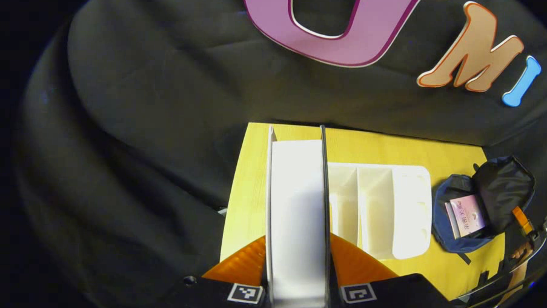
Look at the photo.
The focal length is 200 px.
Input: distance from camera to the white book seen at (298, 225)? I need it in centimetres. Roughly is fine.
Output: 11 centimetres.
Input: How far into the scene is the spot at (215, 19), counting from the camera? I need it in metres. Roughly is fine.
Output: 0.26 metres.
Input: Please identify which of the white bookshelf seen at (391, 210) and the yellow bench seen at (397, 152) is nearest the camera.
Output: The white bookshelf.
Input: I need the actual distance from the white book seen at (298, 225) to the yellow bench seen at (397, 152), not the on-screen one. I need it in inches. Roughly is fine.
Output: 25 inches.
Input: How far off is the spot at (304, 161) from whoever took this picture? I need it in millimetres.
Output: 132 millimetres.
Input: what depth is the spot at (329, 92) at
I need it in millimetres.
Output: 431 millimetres.
